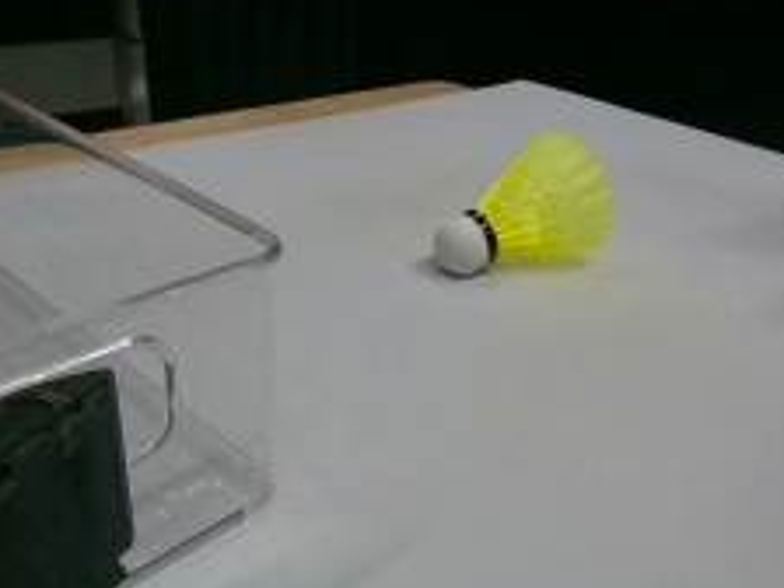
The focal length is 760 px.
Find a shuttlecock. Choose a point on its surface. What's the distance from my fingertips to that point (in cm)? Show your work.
Where the fingertips would meet: at (495, 425), depth ≈ 11.4 cm
Shuttlecock: at (540, 222), depth ≈ 35.7 cm
Forward = object depth - fingertip depth = 35.7 - 11.4 = 24.3 cm
Right of the fingertips ≈ 4.2 cm
Down from the fingertips ≈ -7.9 cm
Distance = sqrt(forward^2 + right^2 + down^2) = sqrt(24.3^2 + 4.2^2 + (-7.9)^2) = 25.9 cm
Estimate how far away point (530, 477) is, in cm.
24.4
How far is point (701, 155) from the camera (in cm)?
57.6
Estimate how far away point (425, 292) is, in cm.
34.3
